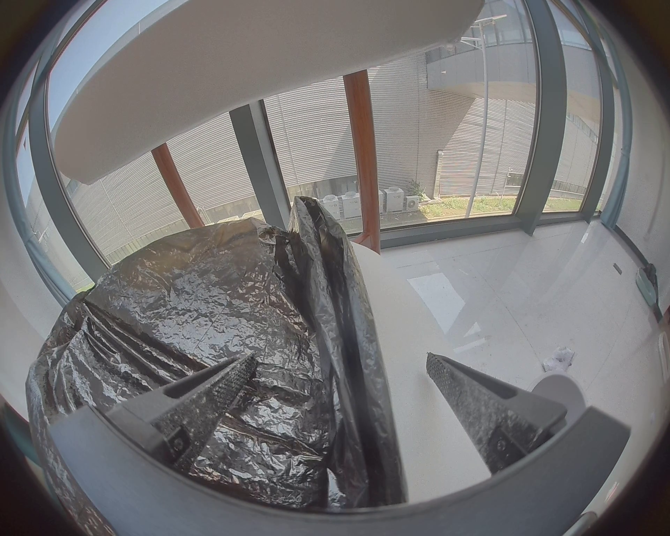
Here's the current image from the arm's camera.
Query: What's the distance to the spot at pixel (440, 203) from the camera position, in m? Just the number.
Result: 0.805
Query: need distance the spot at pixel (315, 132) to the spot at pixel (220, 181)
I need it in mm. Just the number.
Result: 402
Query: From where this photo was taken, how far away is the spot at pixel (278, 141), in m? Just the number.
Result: 0.560
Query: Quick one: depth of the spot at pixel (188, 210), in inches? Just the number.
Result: 9.6
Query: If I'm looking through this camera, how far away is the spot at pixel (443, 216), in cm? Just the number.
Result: 85.9
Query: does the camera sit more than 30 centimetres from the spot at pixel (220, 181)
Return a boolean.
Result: True
